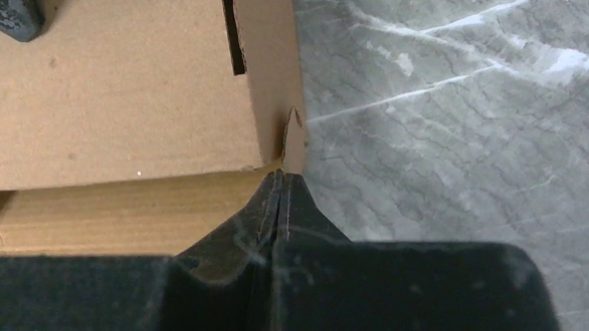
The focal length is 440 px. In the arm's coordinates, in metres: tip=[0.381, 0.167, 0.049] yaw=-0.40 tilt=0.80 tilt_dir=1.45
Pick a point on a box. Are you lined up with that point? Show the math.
Box: at (151, 91)
Spot straight below the gripper: (314, 164)
Offset right in the picture ≈ -0.041 m
Offset up in the picture ≈ 0.031 m
Picture right, in the arm's axes = (cos(yaw), sin(yaw)) = (cos(-0.40), sin(-0.40)) = (0.921, -0.389)
Picture up, in the arm's axes = (-sin(yaw), cos(yaw)) = (0.389, 0.921)
Move = offset right × picture right + offset up × picture up = -0.041 × (0.921, -0.389) + 0.031 × (0.389, 0.921) = (-0.026, 0.044) m
Target = tip + move = (0.381, 0.167) + (-0.026, 0.044) = (0.355, 0.211) m
Length of the move = √((-0.026)² + 0.044²) = 0.051 m
Lined up (within 0.02 m)? 0.051 ≥ 0.02, so no
